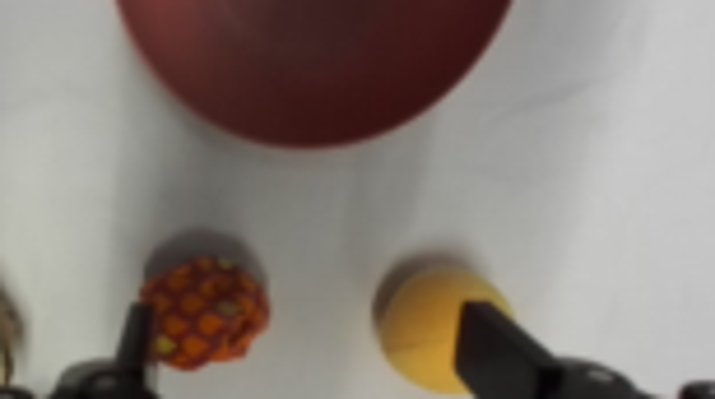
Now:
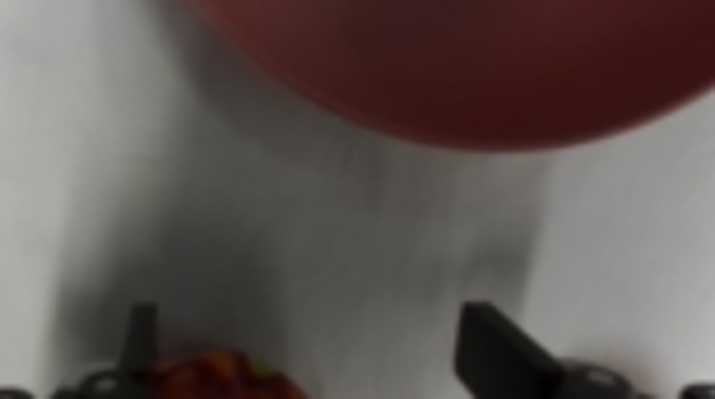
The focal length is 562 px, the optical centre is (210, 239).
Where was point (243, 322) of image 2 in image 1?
[217, 239]
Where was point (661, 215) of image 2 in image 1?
[466, 159]
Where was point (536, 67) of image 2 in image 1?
[366, 85]
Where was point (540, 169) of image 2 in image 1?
[388, 137]
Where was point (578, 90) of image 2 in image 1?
[376, 105]
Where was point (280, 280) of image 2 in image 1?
[236, 213]
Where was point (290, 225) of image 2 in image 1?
[239, 181]
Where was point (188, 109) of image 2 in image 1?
[174, 118]
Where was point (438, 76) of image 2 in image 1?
[314, 93]
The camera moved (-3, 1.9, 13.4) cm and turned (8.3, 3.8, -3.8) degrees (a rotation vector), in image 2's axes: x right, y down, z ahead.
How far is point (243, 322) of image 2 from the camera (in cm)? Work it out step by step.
Match in image 1: (217, 239)
Lens distortion: small
Without the rotation = (217, 239) rotated by (-8.3, -3.8, 3.8) degrees = (177, 320)
Disparity in x = 177 - 243 = -66 px
Pixels from centre = 177 - 210 = -33 px
Depth = (focal length * move right - pixels from centre * move ahead) / disparity = (562 * (-3) - (-33) * 13.4) / (-66) = (-1686 - (-442.2)) / (-66) = -1243.8 / (-66) = 18.8 cm
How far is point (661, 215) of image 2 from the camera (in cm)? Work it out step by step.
Match in image 1: (466, 159)
Lens distortion: small
Without the rotation = (466, 159) rotated by (-8.3, -3.8, 3.8) degrees = (422, 257)
Disparity in x = 422 - 661 = -239 px
Pixels from centre = 422 - 210 = 212 px
Depth = (focal length * move right - pixels from centre * move ahead) / disparity = (562 * (-3) - 212 * 13.4) / (-239) = (-1686 - 2840.8) / (-239) = -4526.8 / (-239) = 18.9 cm
